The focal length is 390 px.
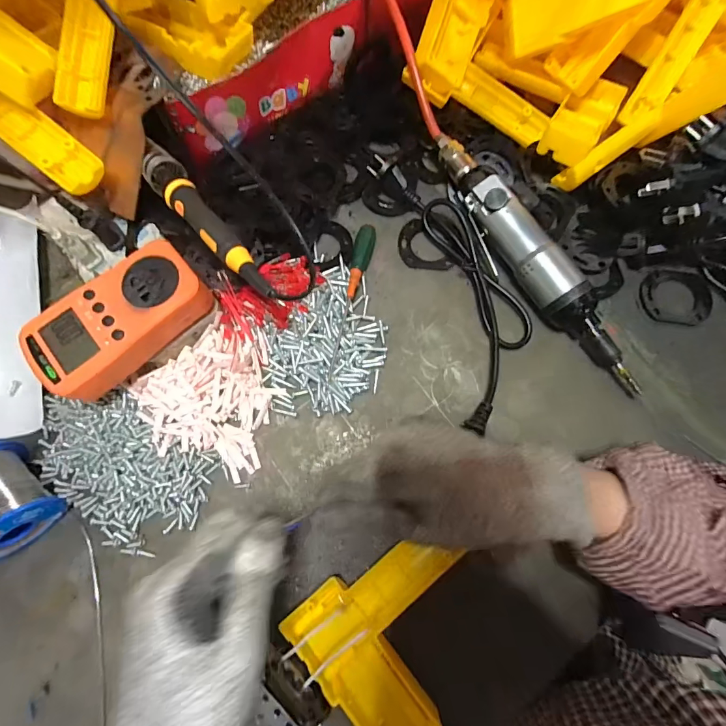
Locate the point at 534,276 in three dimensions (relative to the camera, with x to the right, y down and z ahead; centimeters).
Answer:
(14.0, -7.1, 32.1)

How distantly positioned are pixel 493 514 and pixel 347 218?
0.941 ft

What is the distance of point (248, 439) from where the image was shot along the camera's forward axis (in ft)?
1.058

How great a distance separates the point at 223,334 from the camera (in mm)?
334

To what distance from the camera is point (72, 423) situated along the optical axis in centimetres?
32.4

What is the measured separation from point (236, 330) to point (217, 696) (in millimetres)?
242

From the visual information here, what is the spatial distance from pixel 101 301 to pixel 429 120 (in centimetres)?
31.6

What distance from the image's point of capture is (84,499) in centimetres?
31.2

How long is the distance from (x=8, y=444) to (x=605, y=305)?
19.91 inches

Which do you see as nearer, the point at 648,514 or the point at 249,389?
the point at 648,514

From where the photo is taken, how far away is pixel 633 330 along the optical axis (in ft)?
1.125

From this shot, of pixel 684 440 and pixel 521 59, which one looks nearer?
pixel 684 440

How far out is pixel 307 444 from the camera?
323mm

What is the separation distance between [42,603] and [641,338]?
20.59 inches

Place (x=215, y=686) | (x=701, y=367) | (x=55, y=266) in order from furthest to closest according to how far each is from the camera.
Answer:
1. (x=55, y=266)
2. (x=701, y=367)
3. (x=215, y=686)

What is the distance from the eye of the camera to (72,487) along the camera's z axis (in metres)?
0.313

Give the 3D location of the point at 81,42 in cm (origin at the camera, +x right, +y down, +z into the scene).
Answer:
(-20.8, -23.7, 29.0)

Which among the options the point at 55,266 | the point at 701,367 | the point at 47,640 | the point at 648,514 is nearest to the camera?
the point at 648,514

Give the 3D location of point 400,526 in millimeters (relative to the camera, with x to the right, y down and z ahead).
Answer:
(21, 91, 219)

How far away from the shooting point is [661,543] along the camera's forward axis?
0.706ft

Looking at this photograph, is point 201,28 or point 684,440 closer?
point 684,440

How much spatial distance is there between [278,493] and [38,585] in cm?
18.9

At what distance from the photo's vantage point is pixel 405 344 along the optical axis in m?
0.344
